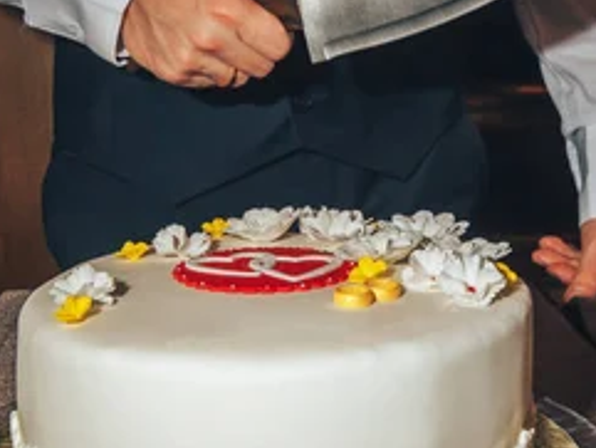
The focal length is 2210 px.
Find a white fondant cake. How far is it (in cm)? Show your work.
Pixel: (275, 399)
Opposite edges: (13, 419), (527, 374)
Span in the image = sqrt((527 - 13)^2 + (419 - 374)^2) = 516 px
Actual span ≈ 26.2 cm
Distance from the camera = focal length * actual span / span in the image = 2210 * 26.2 / 516 = 112.2 cm
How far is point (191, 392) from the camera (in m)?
1.097
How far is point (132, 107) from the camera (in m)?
1.759
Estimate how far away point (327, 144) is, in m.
1.731
